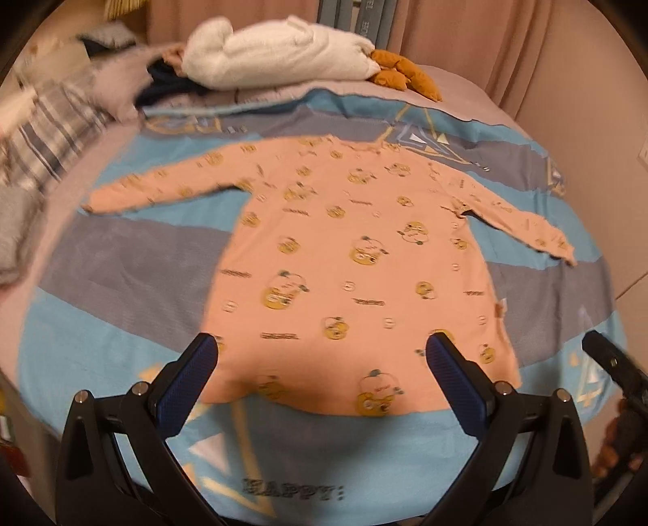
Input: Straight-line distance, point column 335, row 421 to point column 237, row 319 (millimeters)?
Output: About 138 millimeters.
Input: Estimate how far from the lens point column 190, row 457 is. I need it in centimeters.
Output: About 14.7 centimeters.
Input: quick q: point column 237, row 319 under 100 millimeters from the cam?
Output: No.
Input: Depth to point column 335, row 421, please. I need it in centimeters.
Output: About 18.8 centimeters.
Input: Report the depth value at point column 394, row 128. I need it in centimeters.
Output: About 53.0 centimeters.
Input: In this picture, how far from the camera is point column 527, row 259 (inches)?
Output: About 13.2 inches.
